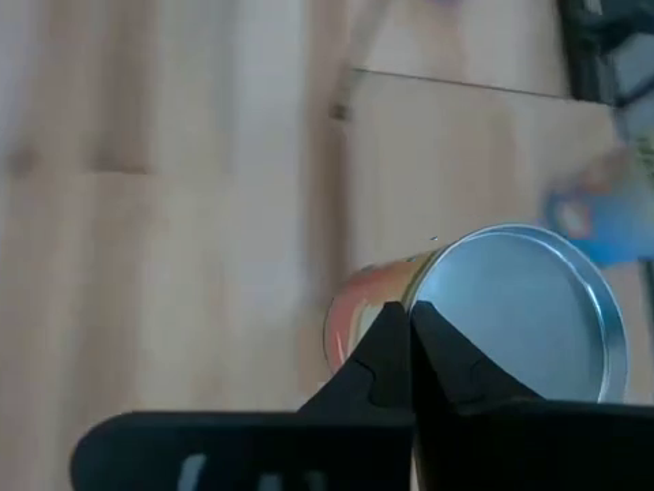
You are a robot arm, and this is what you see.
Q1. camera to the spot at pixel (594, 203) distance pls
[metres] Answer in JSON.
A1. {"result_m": 0.239}

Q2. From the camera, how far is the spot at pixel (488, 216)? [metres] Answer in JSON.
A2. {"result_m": 0.271}

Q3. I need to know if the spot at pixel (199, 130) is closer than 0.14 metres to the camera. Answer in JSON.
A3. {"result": false}

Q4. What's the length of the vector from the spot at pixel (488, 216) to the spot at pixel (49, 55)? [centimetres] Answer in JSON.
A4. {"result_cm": 29.4}

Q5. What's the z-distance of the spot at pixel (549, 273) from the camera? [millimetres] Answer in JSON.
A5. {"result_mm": 130}

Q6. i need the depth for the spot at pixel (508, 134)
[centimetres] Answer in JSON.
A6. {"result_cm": 28.8}

